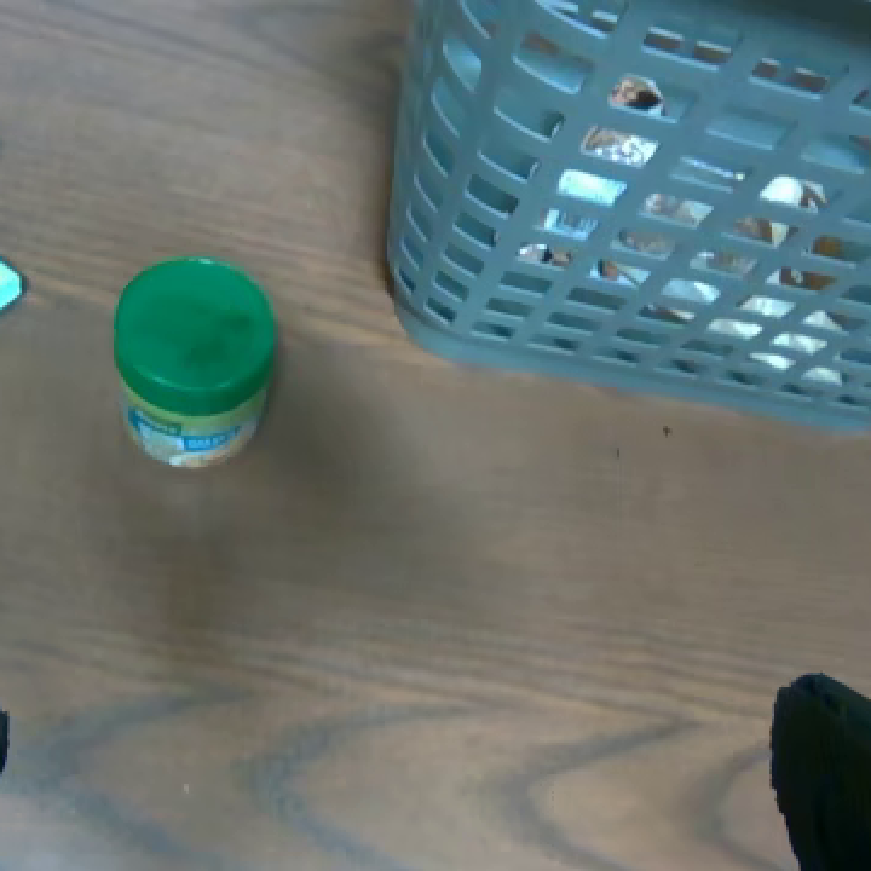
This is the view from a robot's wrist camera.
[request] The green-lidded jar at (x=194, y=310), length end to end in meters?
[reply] 0.094 m
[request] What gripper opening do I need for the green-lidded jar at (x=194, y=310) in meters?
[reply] 0.061 m
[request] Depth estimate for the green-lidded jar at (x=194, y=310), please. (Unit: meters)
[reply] 0.327 m
